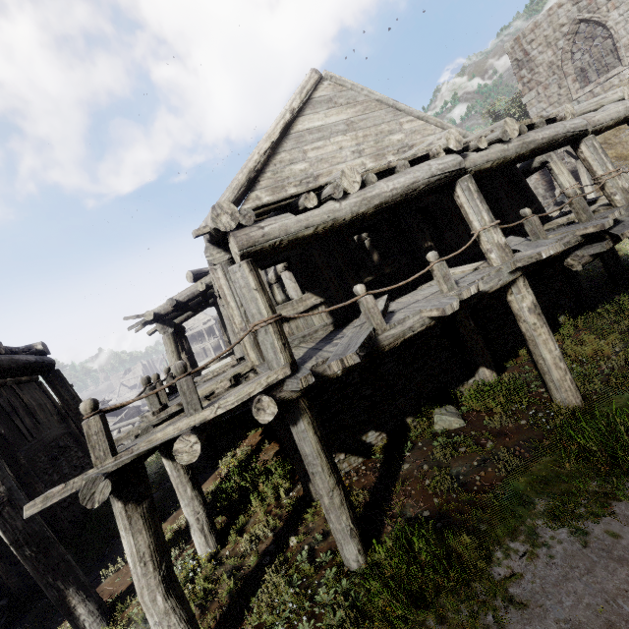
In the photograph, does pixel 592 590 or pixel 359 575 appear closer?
pixel 592 590

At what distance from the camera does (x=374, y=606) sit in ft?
11.9

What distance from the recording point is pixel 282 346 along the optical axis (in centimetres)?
449

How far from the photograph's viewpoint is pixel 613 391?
5.72m

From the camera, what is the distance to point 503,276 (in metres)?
5.54

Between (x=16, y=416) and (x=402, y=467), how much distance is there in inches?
479

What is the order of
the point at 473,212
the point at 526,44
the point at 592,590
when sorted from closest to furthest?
the point at 592,590, the point at 473,212, the point at 526,44

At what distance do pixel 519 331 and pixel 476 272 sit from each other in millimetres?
3800

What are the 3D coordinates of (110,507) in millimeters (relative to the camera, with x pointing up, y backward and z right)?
(-6582, -10719, -6950)

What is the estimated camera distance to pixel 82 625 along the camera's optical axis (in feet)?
16.2

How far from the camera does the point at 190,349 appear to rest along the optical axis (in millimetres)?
14906

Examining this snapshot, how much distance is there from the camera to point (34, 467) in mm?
9664

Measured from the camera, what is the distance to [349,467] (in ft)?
22.2

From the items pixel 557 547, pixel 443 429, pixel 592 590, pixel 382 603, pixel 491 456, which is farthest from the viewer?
pixel 443 429

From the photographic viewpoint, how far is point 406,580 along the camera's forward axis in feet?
12.0

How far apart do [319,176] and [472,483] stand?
23.7 feet

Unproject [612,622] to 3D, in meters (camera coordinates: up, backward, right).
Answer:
(-2.59, -2.64, 2.51)

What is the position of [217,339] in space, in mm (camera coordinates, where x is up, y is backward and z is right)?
(-3581, -44938, -13832)

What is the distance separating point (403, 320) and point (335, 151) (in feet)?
17.7

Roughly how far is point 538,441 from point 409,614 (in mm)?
3516

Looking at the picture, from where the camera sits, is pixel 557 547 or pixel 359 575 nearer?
pixel 557 547

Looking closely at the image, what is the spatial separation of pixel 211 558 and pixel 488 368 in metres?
7.13

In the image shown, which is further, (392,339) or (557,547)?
(392,339)
